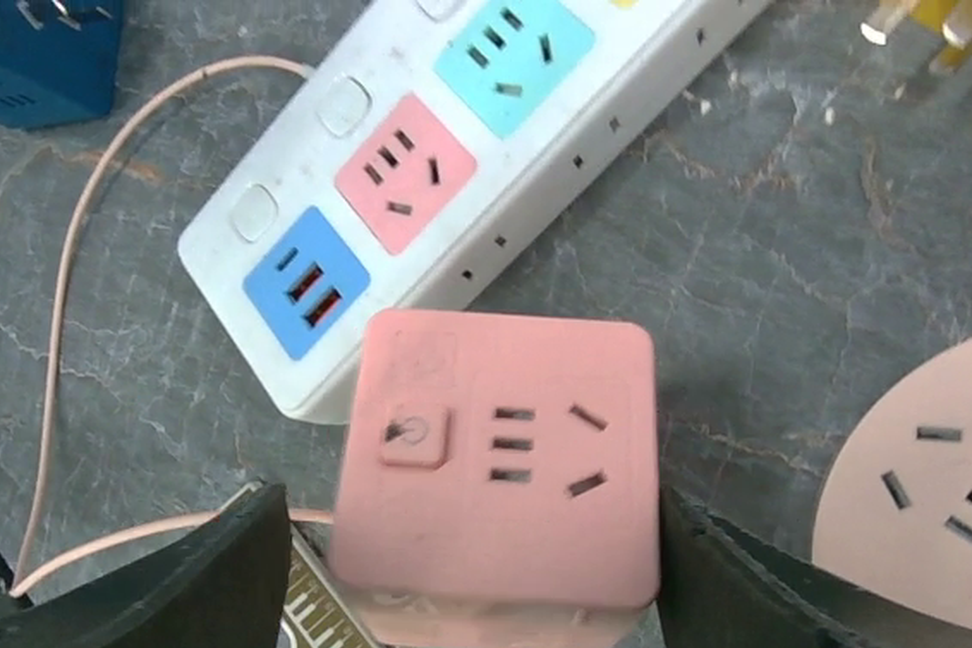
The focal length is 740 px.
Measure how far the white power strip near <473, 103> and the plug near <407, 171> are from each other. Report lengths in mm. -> It's about 24 millimeters.
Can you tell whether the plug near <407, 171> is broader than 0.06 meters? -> No.
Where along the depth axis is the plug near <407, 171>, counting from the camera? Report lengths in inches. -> That's 7.9 inches.
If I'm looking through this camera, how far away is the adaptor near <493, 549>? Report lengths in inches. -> Depth: 5.2 inches.
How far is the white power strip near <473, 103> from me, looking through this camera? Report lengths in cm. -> It's roughly 19.4 centimeters from the lens.
